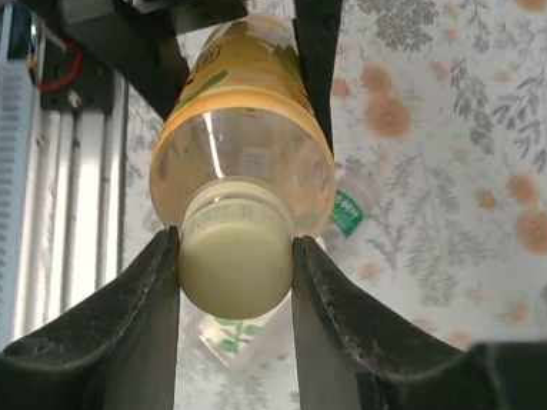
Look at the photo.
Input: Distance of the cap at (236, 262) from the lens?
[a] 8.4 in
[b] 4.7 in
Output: b
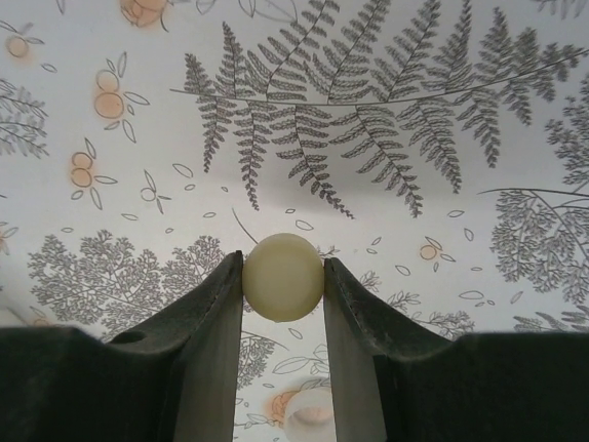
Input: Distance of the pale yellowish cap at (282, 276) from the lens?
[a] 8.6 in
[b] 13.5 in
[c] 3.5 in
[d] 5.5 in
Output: d
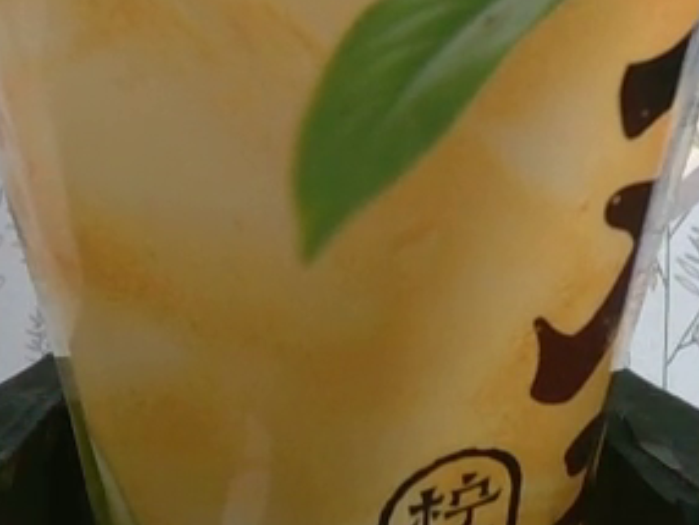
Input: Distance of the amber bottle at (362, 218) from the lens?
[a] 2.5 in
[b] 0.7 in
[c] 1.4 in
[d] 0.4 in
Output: a
